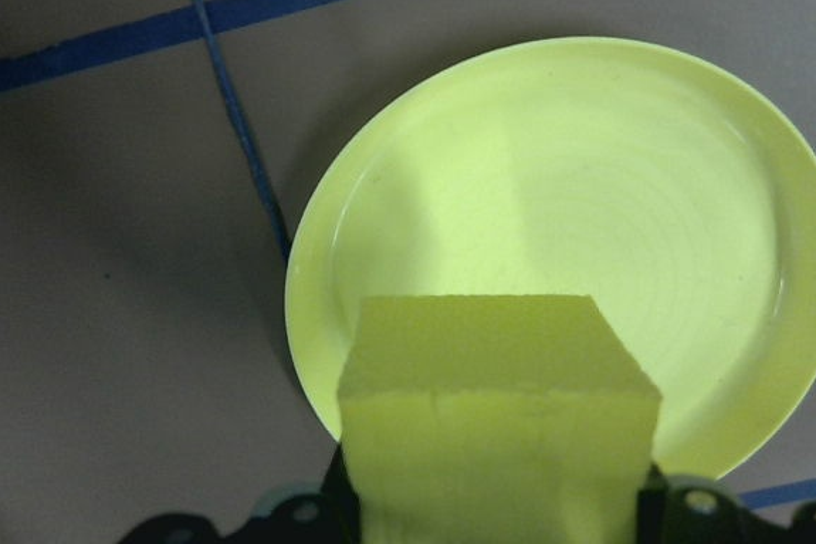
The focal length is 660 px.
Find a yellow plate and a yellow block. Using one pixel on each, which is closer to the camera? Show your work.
Yellow plate: pixel (684, 205), depth: about 23.5 cm
Yellow block: pixel (495, 422), depth: about 11.1 cm
Depths: 11.1 < 23.5
Closer to the camera: yellow block
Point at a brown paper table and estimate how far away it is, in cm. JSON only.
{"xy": [105, 289], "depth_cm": 24.5}
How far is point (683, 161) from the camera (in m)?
0.229
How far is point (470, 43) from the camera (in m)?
0.216
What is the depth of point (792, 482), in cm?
28.6
